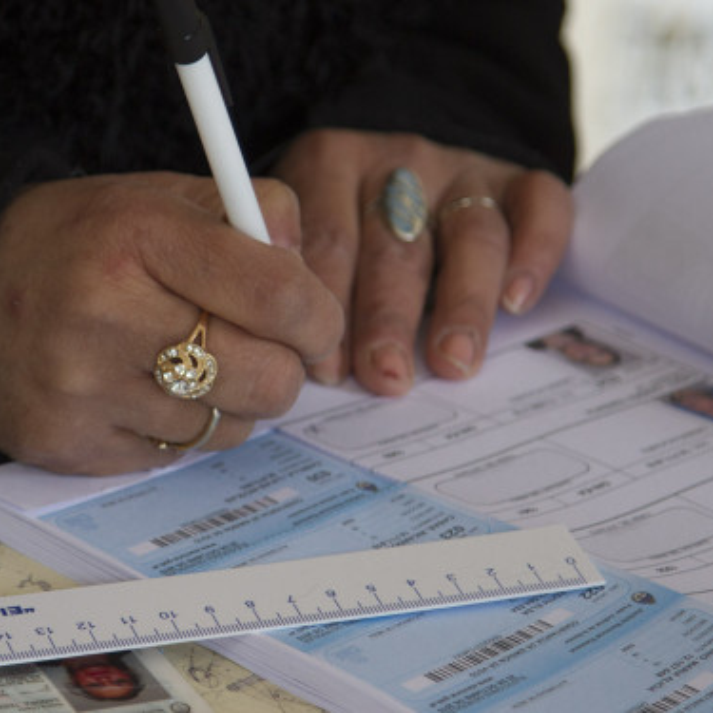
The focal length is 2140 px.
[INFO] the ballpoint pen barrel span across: 0.008 meters
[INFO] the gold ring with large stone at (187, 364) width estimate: 0.016 meters
